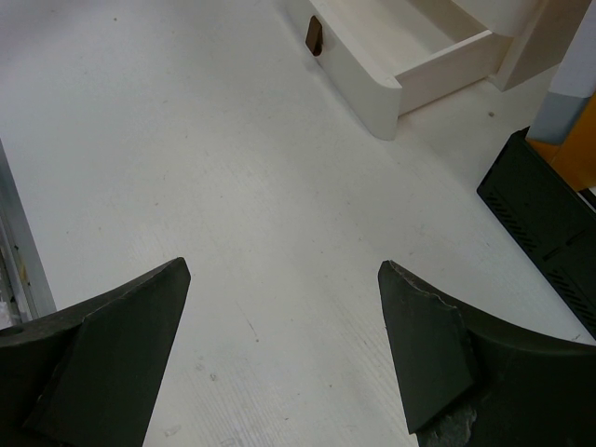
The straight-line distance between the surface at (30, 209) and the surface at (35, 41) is 11.7 inches.
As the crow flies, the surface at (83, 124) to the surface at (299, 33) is 11.7 inches.
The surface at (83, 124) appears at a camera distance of 17.8 inches.
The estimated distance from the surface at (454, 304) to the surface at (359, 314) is 8.9 inches.
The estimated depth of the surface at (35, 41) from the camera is 21.0 inches.
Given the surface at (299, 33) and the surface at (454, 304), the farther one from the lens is the surface at (299, 33).
